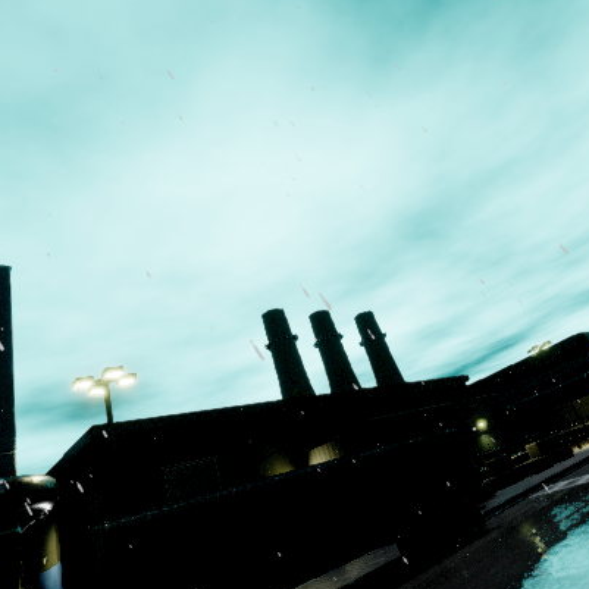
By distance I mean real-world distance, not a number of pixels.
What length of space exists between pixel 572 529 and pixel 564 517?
7.94ft

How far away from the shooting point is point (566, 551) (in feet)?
39.7

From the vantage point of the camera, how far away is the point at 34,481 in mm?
15765

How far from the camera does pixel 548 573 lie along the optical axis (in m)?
10.8

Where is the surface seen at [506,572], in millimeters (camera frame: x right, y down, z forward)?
(5382, 6957, 12267)

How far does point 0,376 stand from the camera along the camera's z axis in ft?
57.7

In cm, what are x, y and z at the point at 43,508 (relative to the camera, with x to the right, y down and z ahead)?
(-844, 712, 1652)

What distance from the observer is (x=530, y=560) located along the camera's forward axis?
1250 cm

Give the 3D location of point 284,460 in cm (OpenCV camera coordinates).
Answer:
(-70, 1197, 3539)

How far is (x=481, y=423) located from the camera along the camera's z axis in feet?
125

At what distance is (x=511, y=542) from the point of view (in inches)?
610

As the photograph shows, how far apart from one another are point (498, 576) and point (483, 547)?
477 cm

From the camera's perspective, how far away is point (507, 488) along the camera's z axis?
30912mm

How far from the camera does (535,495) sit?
81.2ft

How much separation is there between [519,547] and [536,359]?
1994 inches
